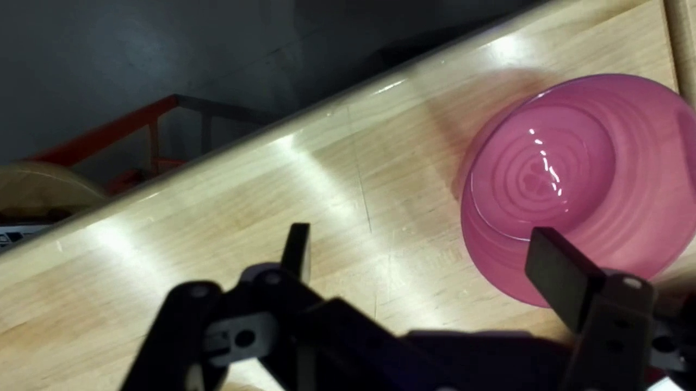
Camera-to-point at 615,317 range? A rough figure will do.
4in
Camera-to-point at 488,36 range?
1) 8in
2) 13in
3) 35in
4) 21in
1)
Camera-to-point at 99,39 range?
1) 77in
2) 37in
2)
Camera-to-point at 490,109 range?
1) 9in
2) 5in
3) 15in
1)
Camera-to-point at 322,133 range?
1) 9in
2) 5in
1)
